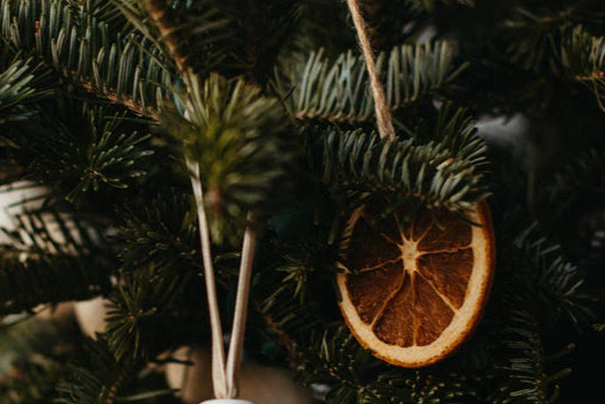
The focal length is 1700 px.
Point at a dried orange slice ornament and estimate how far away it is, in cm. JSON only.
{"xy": [414, 281], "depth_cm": 52.3}
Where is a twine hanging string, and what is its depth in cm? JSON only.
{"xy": [241, 300], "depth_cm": 50.9}
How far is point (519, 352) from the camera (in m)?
0.530
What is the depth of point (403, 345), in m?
0.520
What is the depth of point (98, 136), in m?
0.525
